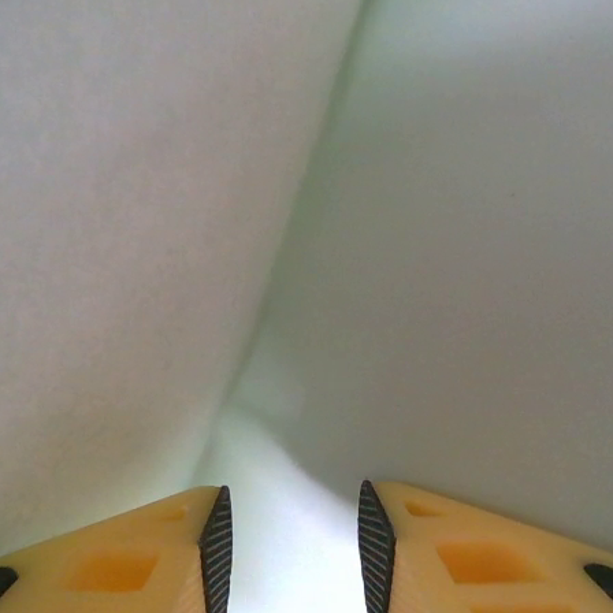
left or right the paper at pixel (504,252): Right.
